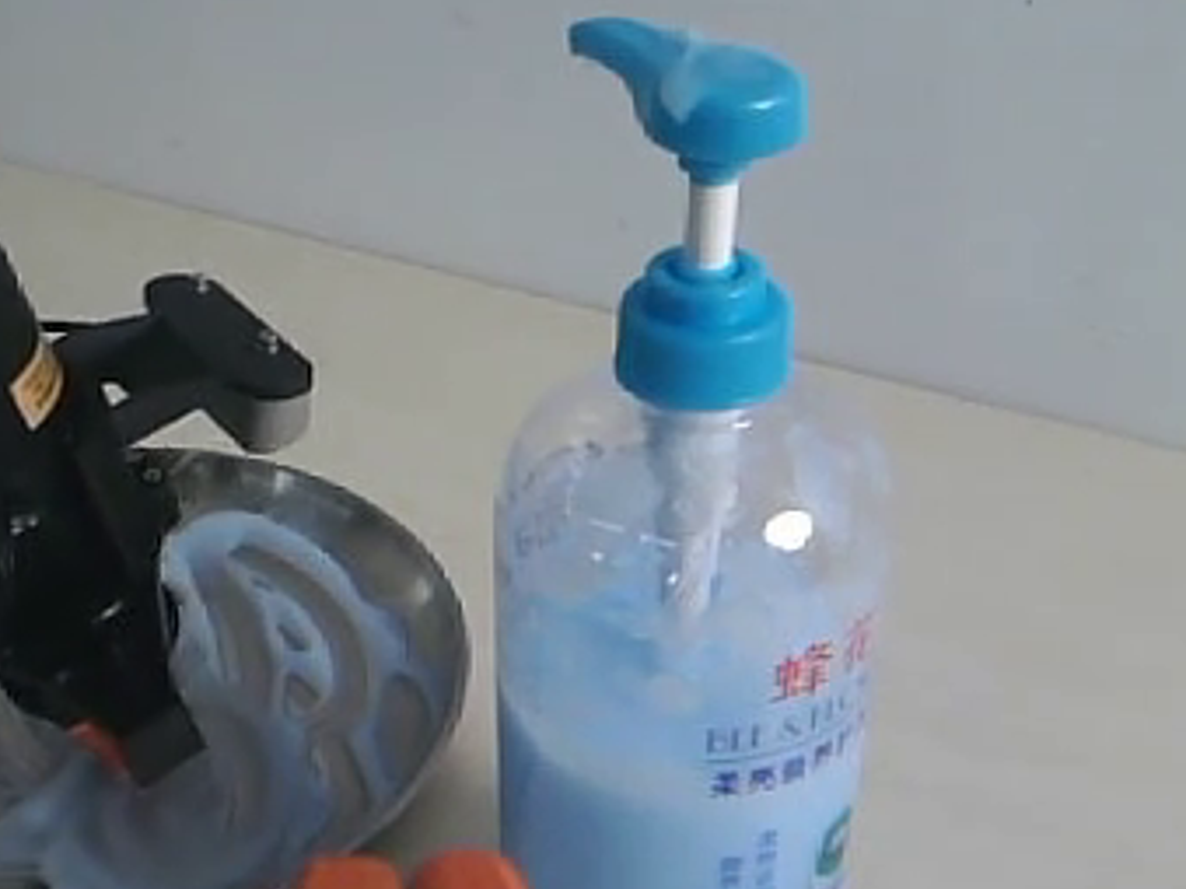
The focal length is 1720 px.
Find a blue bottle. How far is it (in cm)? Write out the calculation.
Position in the image: (687, 722)
Opposite edges: (497, 544), (880, 584)
Size in the image = √((880 - 497)² + (584 - 544)²) = 385 px
Physical size ≈ 8.5 cm
Depth = focal length · physical size / size in the image = 1720 · 8.5 / 385 = 38.0 cm
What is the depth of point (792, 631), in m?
0.363
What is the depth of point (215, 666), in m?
0.605
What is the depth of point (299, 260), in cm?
86.2
